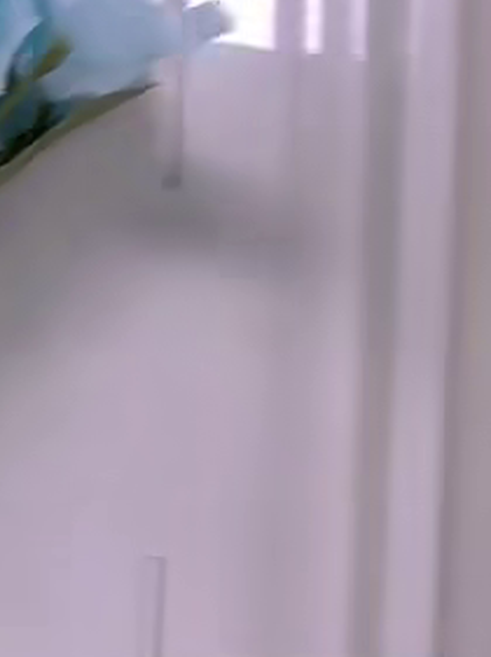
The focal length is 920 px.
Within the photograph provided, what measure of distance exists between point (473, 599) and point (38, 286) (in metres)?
0.15

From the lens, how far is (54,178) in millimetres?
253

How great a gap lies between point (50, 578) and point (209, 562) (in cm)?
4.4

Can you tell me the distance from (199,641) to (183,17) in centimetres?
17.0

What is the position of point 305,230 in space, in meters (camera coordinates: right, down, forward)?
(0.016, -0.027, 0.257)

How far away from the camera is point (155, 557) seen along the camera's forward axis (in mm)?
251

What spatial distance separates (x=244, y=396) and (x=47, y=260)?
6.6cm

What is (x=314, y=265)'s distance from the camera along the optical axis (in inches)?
10.09

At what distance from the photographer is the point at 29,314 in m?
0.25

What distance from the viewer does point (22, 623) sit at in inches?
9.77

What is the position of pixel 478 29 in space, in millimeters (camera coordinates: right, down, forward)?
(65, -85, 266)

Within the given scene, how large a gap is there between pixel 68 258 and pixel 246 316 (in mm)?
52

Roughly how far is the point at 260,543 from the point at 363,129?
0.386 feet

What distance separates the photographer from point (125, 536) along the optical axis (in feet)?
0.82

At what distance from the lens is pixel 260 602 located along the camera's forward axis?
0.25 m

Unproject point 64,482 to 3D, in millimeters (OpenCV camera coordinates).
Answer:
(-50, 43, 250)

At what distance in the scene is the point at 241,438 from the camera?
253mm

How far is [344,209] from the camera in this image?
0.843 ft
